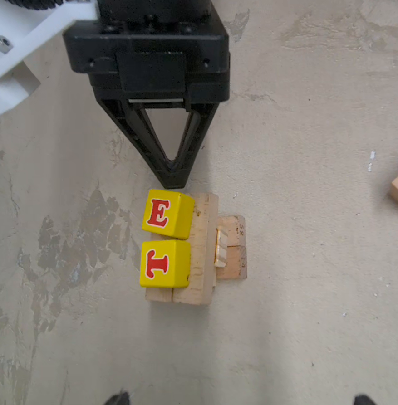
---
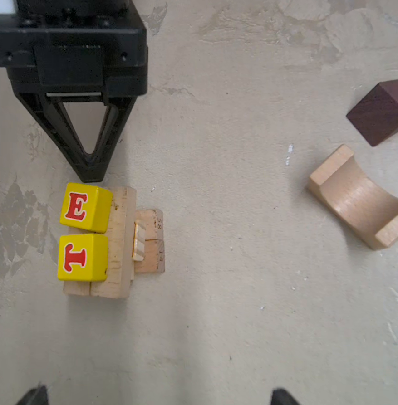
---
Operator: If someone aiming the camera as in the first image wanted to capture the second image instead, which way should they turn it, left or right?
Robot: right
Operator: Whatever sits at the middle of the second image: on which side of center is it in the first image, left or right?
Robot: right
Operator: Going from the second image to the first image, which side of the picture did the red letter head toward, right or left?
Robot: right
